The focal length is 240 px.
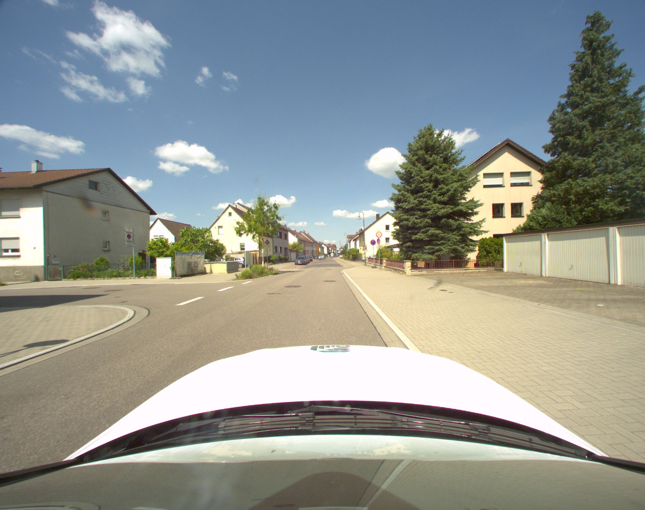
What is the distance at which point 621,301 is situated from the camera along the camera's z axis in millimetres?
6273

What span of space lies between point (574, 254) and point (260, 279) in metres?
17.3

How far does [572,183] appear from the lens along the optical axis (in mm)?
14370

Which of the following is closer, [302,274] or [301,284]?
[301,284]

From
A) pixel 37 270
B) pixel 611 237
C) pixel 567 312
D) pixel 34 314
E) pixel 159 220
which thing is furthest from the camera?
pixel 159 220

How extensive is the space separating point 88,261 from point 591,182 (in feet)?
125

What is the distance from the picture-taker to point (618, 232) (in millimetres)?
8974

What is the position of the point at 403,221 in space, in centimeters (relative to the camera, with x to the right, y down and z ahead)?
(531, -219, 1665)

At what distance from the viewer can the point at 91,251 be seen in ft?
72.8

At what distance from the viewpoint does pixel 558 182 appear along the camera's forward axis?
643 inches

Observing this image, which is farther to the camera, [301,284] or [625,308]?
[301,284]

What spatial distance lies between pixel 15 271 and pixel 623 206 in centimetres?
4114

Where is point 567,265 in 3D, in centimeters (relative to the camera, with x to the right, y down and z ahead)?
(1096, 53, 1097)

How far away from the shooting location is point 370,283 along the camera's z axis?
1243cm

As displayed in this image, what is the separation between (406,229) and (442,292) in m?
9.61

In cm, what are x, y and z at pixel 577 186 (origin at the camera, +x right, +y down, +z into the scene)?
(1535, -404, 1476)

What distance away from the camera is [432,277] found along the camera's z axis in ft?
46.5

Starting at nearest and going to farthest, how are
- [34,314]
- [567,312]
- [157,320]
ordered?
[567,312]
[157,320]
[34,314]

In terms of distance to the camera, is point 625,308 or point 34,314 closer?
point 625,308

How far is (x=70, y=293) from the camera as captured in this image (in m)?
12.0

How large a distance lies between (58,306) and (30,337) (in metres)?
5.36

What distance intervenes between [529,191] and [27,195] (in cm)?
4155

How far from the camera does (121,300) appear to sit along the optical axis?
9712 millimetres
